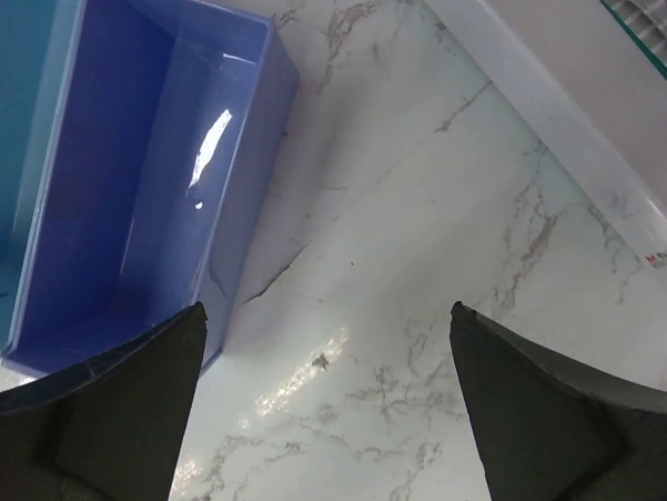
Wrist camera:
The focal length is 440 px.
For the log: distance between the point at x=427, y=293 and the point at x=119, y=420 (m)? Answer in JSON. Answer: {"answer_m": 0.174}
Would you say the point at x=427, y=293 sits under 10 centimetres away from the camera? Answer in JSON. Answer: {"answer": false}
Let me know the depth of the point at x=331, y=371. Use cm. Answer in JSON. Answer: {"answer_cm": 24.7}
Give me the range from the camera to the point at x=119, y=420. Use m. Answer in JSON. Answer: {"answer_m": 0.089}
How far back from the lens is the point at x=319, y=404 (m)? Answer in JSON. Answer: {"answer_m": 0.250}
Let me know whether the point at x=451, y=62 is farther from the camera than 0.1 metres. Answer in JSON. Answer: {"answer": true}
